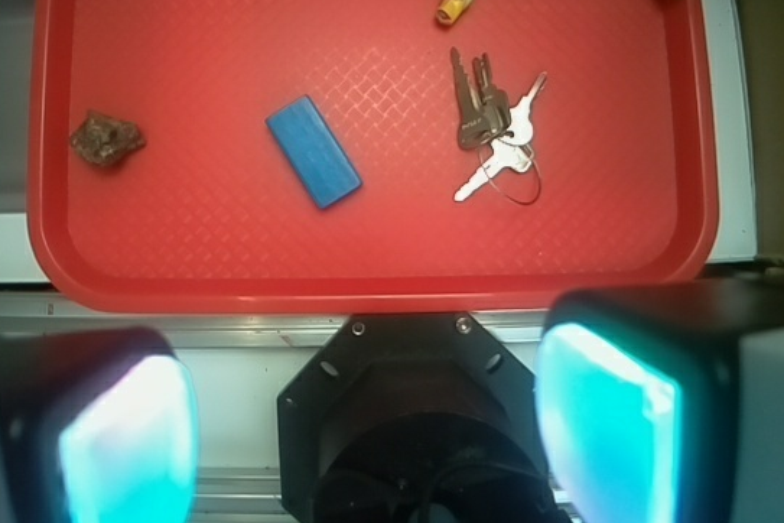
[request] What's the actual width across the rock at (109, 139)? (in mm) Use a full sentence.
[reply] Side to side, the width of the rock at (109, 139) is about 35 millimetres.
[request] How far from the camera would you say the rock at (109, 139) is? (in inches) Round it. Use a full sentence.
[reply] Looking through the camera, the rock at (109, 139) is about 10 inches away.
